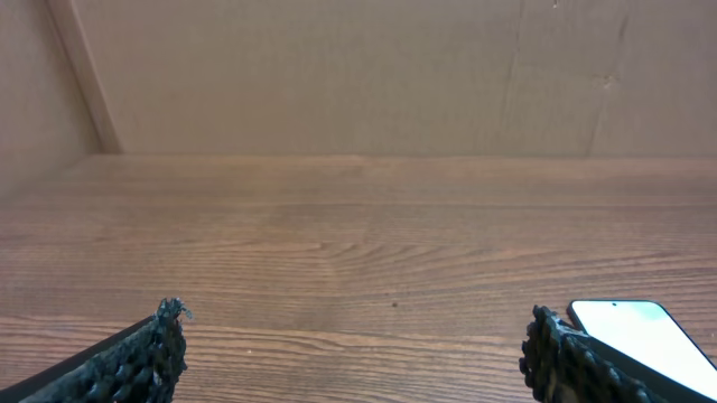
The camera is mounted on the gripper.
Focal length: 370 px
the phone ahead of fingertips along the approach axis: 0.15 m.
L/R of the phone w.r.t. gripper: Right.
